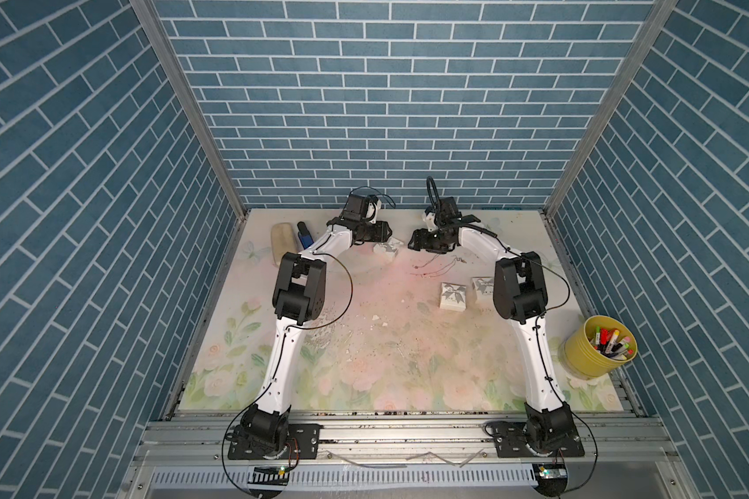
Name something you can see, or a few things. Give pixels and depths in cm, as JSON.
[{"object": "aluminium front rail", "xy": [363, 456], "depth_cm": 74.5}]
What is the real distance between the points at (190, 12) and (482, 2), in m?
0.69
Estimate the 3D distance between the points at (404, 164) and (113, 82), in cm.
77.2
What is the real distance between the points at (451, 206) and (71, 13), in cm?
87.3
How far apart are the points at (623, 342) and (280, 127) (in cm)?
109.9
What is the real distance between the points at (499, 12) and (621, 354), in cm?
85.3
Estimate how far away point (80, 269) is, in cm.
60.4
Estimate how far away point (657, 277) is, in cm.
78.3
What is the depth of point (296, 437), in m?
0.75
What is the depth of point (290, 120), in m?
0.98
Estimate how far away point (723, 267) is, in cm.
63.8
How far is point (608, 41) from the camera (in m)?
0.82
